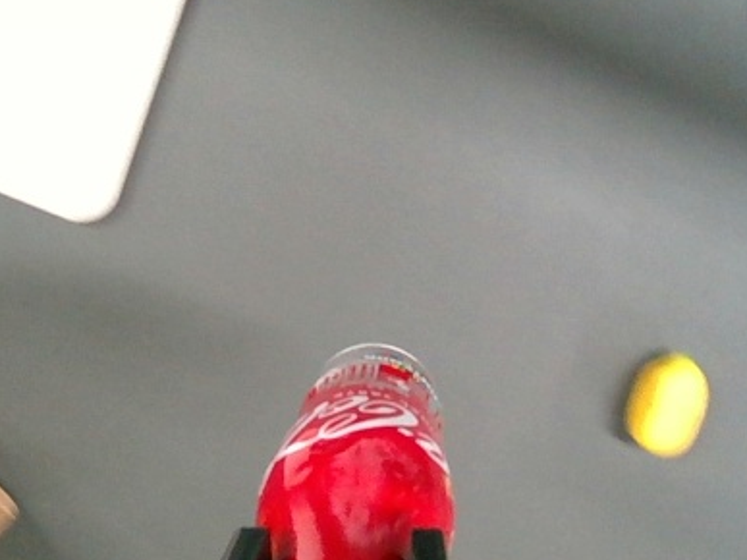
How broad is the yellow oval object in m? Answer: 0.059
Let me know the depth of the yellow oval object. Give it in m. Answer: 0.612
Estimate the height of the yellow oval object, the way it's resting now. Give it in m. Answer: 0.053
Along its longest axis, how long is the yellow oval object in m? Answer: 0.086
